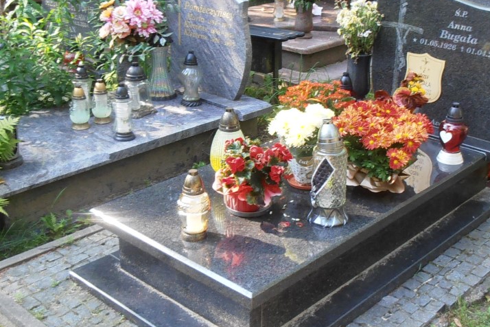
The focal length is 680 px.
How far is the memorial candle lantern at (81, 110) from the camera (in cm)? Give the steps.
Edges: (79, 86), (79, 130)
Real span ≈ 23.0 cm
Span in pixels = 130 - 86 = 44 px
Depth = focal length × real span / span in pixels = 680 × 23.0 / 44 = 355.5 cm
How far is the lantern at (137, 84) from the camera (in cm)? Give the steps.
Edges: (131, 62), (145, 115)
Real span ≈ 31.4 cm
Span in pixels = √((145 - 131)² + (115 - 62)²) = 55 px
Depth = focal length × real span / span in pixels = 680 × 31.4 / 55 = 388.2 cm
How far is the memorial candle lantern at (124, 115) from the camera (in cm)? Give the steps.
Edges: (121, 83), (126, 141)
Real span ≈ 30.6 cm
Span in pixels = √((126 - 121)² + (141 - 83)²) = 58 px
Depth = focal length × real span / span in pixels = 680 × 30.6 / 58 = 358.8 cm
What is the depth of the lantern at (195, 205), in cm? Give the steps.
Edges: (191, 168), (199, 240)
Real span ≈ 26.0 cm
Span in pixels = √((199 - 191)² + (240 - 168)²) = 72 px
Depth = focal length × real span / span in pixels = 680 × 26.0 / 72 = 245.6 cm
